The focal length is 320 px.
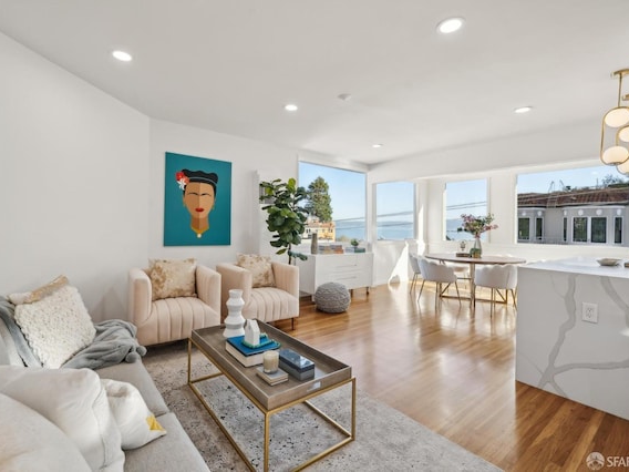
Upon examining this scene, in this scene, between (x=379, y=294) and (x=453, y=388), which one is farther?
(x=379, y=294)

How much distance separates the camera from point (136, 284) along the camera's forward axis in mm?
2712

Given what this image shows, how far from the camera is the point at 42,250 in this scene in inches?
99.3

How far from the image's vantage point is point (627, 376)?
2.10 metres

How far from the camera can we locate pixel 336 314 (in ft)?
14.6

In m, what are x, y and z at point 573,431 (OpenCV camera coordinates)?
(1.56, 1.18, 1.96)

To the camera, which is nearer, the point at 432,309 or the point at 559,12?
the point at 559,12

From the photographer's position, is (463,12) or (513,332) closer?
(463,12)

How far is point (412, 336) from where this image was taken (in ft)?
11.6

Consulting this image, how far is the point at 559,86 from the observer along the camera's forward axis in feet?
9.76

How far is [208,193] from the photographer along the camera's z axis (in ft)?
13.9

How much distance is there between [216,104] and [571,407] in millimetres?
4024

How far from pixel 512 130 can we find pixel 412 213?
3215 millimetres

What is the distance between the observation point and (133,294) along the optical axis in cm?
270

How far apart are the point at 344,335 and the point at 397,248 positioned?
364 cm

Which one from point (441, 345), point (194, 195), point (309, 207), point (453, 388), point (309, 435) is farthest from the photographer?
point (309, 207)

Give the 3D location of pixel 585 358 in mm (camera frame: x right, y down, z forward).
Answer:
(1886, 855, 2261)

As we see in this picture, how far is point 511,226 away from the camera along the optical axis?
634 cm

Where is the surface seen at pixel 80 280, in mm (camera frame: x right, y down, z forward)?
(-2179, 417, 2885)

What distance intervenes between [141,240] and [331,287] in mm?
2519

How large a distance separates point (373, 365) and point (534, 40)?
277cm

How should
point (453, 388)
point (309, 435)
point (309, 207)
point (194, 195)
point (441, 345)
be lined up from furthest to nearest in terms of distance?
point (309, 207)
point (194, 195)
point (441, 345)
point (453, 388)
point (309, 435)

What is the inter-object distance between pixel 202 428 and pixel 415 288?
16.8 feet
